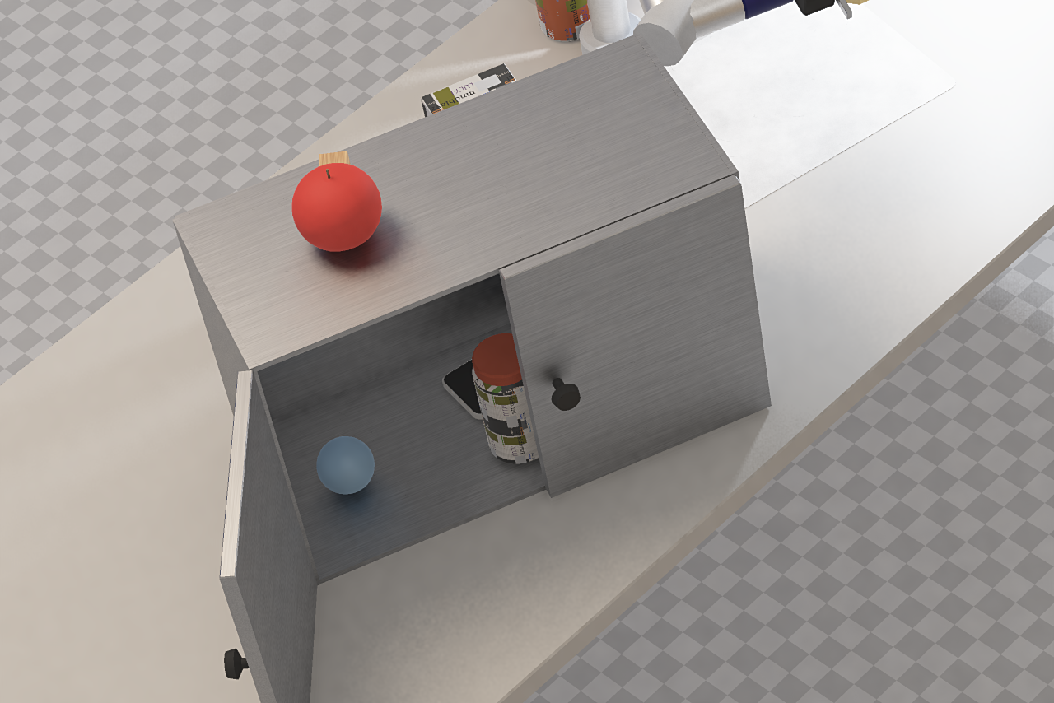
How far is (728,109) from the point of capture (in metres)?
3.607

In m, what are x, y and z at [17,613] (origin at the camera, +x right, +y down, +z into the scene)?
(-0.494, 0.254, 3.271)

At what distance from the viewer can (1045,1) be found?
143.77 inches

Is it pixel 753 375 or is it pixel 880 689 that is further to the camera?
pixel 880 689

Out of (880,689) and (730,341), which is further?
(880,689)

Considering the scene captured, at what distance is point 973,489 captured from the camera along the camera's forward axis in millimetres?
3991

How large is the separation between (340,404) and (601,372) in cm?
33.4

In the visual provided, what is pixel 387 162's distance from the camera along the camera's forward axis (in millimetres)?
3171

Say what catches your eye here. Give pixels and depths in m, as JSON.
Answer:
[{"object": "ball", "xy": [345, 465], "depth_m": 3.265}]

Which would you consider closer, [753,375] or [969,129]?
[753,375]

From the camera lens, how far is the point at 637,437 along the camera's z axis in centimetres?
326.1

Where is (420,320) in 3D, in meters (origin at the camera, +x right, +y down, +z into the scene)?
(-0.107, -0.031, 3.378)

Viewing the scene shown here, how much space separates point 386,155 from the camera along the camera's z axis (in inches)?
125.13

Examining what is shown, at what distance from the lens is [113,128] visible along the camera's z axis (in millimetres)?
4644

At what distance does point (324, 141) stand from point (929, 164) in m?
0.659

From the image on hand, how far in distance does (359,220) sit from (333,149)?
2.008ft

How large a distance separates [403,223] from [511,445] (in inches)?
11.11

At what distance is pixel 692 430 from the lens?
129.37 inches
